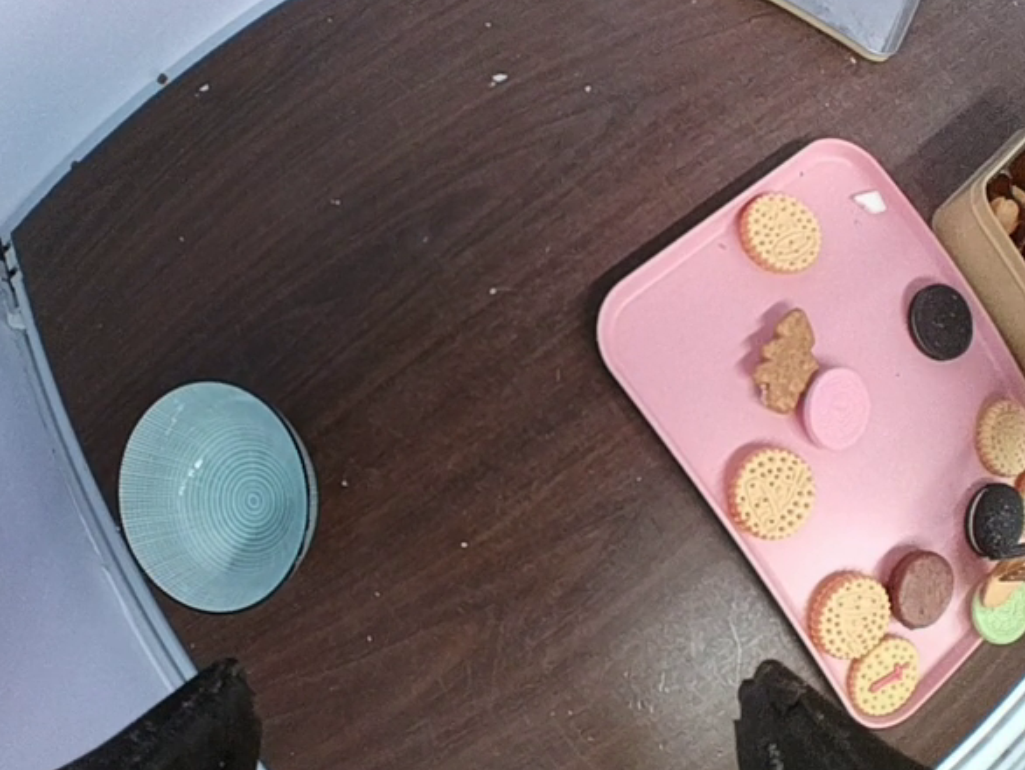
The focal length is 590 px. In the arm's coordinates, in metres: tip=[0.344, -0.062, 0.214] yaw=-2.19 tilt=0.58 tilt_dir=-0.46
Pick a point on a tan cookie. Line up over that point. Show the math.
Tan cookie: pixel (780, 235)
Going straight down, the gripper lands at: (537, 560)
Gap right in the picture ~ 0.138 m
Gap up in the picture ~ 0.171 m
Picture right, in the arm's axes = (cos(yaw), sin(yaw)) = (cos(-2.19), sin(-2.19)) = (-0.580, -0.814)
Picture up, in the arm's axes = (-sin(yaw), cos(yaw)) = (0.814, -0.580)
Move = gap right * picture right + gap up * picture up = 0.138 * (-0.580, -0.814) + 0.171 * (0.814, -0.580) = (0.059, -0.212) m
Target = tip + move = (0.344, -0.062) + (0.059, -0.212) = (0.403, -0.274) m
Length of the move = sqrt(0.059**2 + (-0.212)**2) = 0.220 m
Lined up to begin with (within 0.02 m)? 0.220 >= 0.02, so no
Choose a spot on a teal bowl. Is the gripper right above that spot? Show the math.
Teal bowl: pixel (217, 480)
Going straight down, the gripper lands at: (537, 560)
Gap right in the picture ~ -0.166 m
Gap up in the picture ~ 0.038 m
Picture right, in the arm's axes = (cos(yaw), sin(yaw)) = (cos(-2.19), sin(-2.19)) = (-0.580, -0.814)
Picture up, in the arm's axes = (-sin(yaw), cos(yaw)) = (0.814, -0.580)
Move = gap right * picture right + gap up * picture up = -0.166 * (-0.580, -0.814) + 0.038 * (0.814, -0.580) = (0.127, 0.113) m
Target = tip + move = (0.344, -0.062) + (0.127, 0.113) = (0.471, 0.051) m
Length of the move = sqrt(0.127**2 + 0.113**2) = 0.170 m
Lined up (within 0.02 m)? 0.170 >= 0.02, so no
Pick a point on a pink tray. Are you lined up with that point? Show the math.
Pink tray: pixel (688, 322)
Going straight down, the gripper lands at: (537, 560)
Gap right in the picture ~ 0.082 m
Gap up in the picture ~ 0.123 m
Picture right, in the arm's axes = (cos(yaw), sin(yaw)) = (cos(-2.19), sin(-2.19)) = (-0.580, -0.814)
Picture up, in the arm's axes = (-sin(yaw), cos(yaw)) = (0.814, -0.580)
Move = gap right * picture right + gap up * picture up = 0.082 * (-0.580, -0.814) + 0.123 * (0.814, -0.580) = (0.053, -0.138) m
Target = tip + move = (0.344, -0.062) + (0.053, -0.138) = (0.397, -0.200) m
Length of the move = sqrt(0.053**2 + (-0.138)**2) = 0.148 m
Lined up (within 0.02 m)? 0.148 >= 0.02, so no
